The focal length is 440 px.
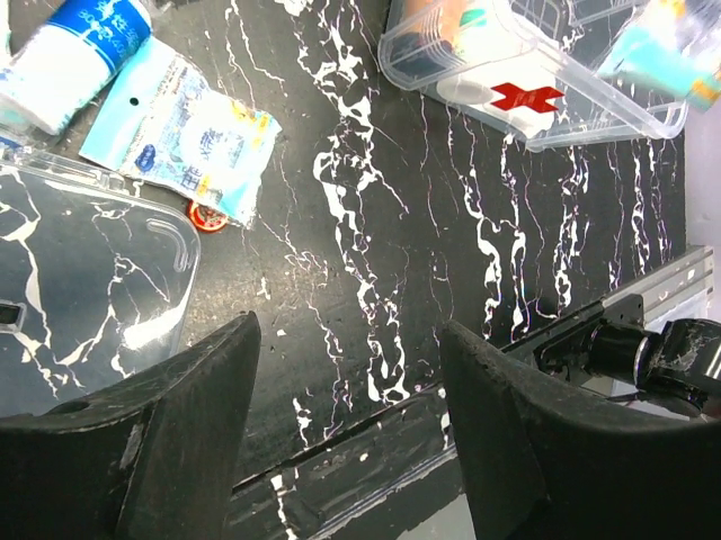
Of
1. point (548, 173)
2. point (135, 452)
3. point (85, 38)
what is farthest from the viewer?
point (548, 173)

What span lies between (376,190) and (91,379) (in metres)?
0.231

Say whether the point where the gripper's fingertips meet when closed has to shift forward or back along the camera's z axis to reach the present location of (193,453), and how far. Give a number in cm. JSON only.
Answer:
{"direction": "back", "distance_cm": 5.8}

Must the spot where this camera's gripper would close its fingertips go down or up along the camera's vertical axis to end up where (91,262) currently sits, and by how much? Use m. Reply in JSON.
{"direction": "up", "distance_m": 0.025}

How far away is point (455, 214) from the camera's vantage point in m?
0.388

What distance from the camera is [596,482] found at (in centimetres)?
5.5

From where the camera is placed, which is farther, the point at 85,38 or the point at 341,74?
the point at 341,74

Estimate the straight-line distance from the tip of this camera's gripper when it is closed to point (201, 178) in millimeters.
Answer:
163

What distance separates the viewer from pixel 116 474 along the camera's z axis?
6.2cm

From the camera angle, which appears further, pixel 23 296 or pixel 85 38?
pixel 23 296

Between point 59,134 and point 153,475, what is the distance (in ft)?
0.730

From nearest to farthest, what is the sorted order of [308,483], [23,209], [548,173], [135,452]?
[135,452] < [23,209] < [308,483] < [548,173]

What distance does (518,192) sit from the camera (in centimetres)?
42.6

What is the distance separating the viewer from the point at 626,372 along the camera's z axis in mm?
455

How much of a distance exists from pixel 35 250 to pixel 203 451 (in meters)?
0.205

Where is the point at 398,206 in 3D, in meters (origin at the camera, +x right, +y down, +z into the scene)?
(0.037, -0.054, 0.356)

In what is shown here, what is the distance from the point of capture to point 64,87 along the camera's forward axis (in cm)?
20.9

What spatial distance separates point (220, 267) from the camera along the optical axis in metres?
0.290

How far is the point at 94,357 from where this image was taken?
258mm

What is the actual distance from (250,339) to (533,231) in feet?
1.235

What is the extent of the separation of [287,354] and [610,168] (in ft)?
1.388

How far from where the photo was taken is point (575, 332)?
48.4 centimetres

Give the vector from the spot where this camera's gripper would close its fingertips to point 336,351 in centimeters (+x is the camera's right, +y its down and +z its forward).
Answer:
(-1.1, 4.2, 19.2)

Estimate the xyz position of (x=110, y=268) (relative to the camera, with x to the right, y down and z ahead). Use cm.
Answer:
(-14.2, -0.3, 25.7)

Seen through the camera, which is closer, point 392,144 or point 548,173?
point 392,144

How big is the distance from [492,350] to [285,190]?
225 mm

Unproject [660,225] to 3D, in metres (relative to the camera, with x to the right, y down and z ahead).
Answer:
(0.400, -0.062, 0.567)
